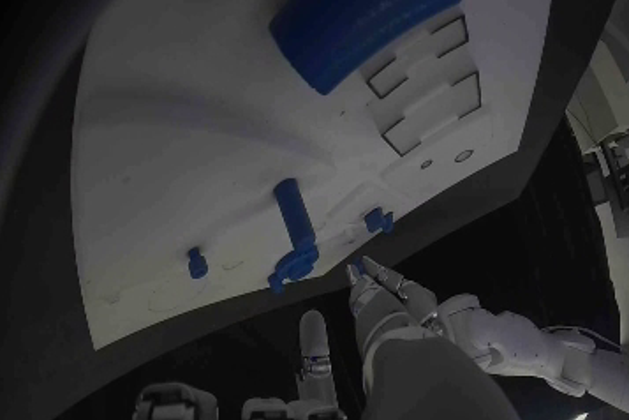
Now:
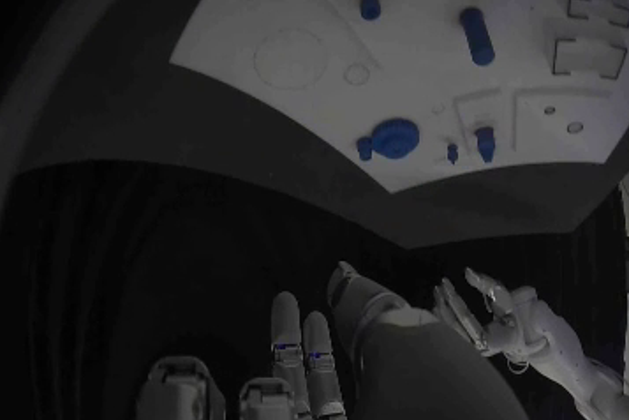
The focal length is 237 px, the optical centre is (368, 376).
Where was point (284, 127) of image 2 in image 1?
[204, 309]
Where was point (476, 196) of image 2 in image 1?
[404, 234]
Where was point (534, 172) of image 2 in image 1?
[448, 195]
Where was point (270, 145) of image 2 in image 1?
[201, 319]
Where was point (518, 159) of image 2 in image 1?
[422, 200]
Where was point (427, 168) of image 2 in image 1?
[342, 252]
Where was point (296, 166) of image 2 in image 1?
[231, 312]
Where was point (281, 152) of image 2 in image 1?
[212, 316]
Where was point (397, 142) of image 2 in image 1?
[299, 266]
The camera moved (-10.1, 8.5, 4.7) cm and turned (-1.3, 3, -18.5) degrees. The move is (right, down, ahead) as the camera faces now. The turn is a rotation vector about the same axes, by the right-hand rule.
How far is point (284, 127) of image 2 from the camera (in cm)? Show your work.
Same point in image 1: (204, 309)
Lens distortion: too large to triangulate
Estimated depth ≈ 20.7 cm
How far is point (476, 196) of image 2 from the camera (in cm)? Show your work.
Same point in image 1: (404, 234)
Lens distortion: too large to triangulate
Estimated depth ≈ 41.1 cm
